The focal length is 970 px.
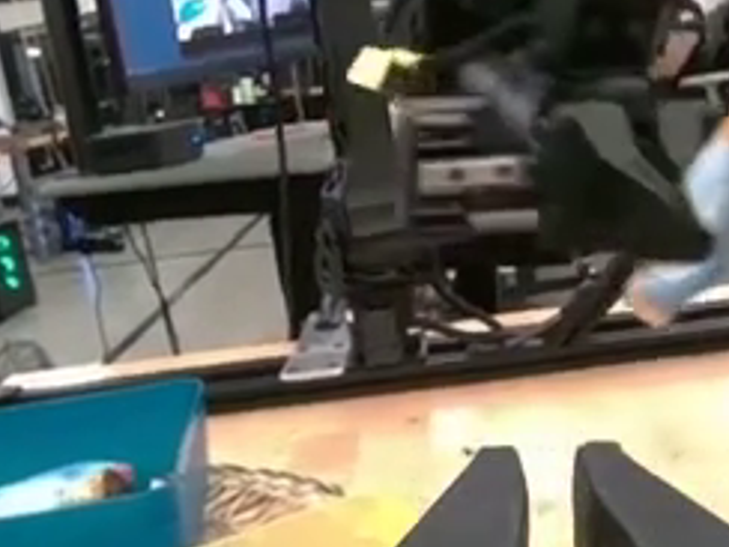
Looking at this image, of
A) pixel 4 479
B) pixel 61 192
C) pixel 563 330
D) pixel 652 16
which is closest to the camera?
pixel 652 16

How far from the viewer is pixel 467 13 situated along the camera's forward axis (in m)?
0.46

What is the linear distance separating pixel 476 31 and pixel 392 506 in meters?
0.23

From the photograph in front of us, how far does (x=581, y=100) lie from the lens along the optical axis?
39.7cm

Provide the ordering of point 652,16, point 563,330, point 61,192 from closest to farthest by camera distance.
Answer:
point 652,16, point 563,330, point 61,192

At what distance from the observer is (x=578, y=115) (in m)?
0.38

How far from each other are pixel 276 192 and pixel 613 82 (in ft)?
2.71

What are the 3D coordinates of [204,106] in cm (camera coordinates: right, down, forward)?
(-21.8, -23.1, 137.6)

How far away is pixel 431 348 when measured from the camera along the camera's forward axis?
78.2 cm

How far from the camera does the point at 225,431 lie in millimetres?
718

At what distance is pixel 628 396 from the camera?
661 millimetres

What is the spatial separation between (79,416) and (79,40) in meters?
0.88

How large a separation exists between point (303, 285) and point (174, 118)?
0.30 m

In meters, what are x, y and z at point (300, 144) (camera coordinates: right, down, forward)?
(-0.084, -0.174, 1.338)

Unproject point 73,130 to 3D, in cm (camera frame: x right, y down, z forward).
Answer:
(-39.5, -19.5, 136.9)

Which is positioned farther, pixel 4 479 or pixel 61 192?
pixel 61 192

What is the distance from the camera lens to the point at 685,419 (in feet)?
2.01

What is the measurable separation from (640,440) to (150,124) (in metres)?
0.90

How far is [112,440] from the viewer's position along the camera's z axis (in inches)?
23.78

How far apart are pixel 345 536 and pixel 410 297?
0.38 m

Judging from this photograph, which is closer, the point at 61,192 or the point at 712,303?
the point at 712,303

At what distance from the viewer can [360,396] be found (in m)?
0.74
